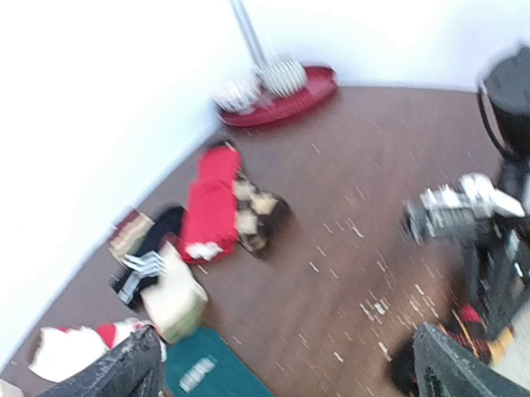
Gripper-frame vertical error to the argyle sock located at (466, 328) (inches)? -> Down 3.6 in
Compute the depth of the argyle sock located at (466, 328) in camera coordinates. In inches, please. -> 7.5 in
Horizontal alignment with the argyle sock located at (466, 328) requires moving which way, left or right? -> Right
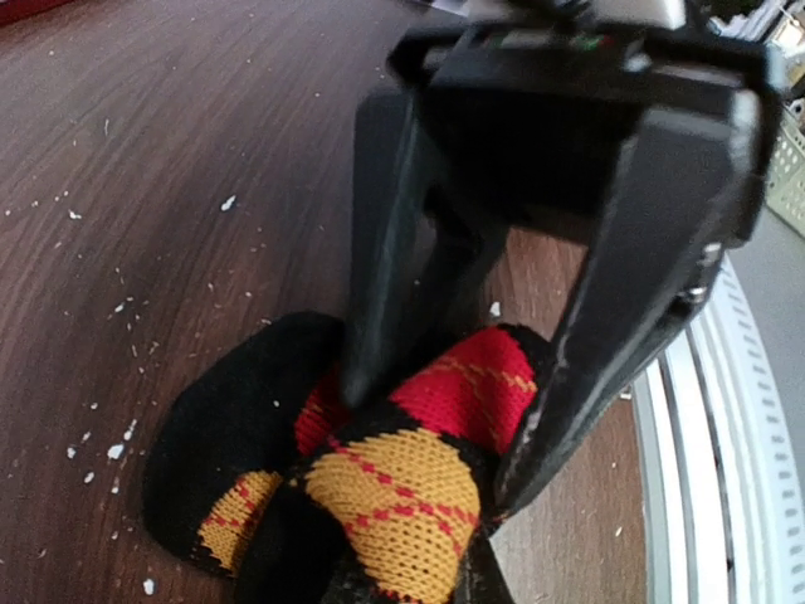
Gripper-frame vertical error to the argyle sock located at (370, 522) (inches)? -> Up 1.1 in
Compute the depth of the argyle sock located at (370, 522) in camera coordinates. In inches, please. -> 2.5 in
